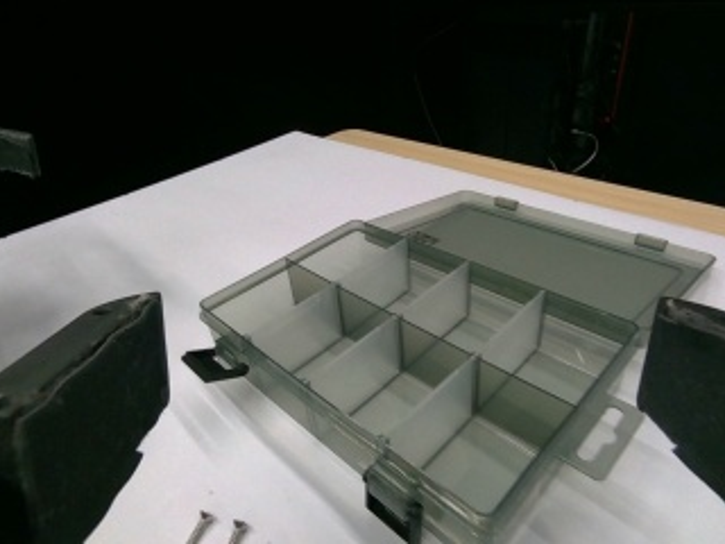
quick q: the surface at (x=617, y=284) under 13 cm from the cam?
No

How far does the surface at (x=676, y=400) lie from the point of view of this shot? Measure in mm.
Approximately 79 mm

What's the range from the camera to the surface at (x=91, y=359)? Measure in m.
Approximately 0.066 m

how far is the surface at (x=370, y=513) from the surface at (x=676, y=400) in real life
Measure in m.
Approximately 0.162 m

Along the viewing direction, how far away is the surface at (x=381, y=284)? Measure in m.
Approximately 0.317 m

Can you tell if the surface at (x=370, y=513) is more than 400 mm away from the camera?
No

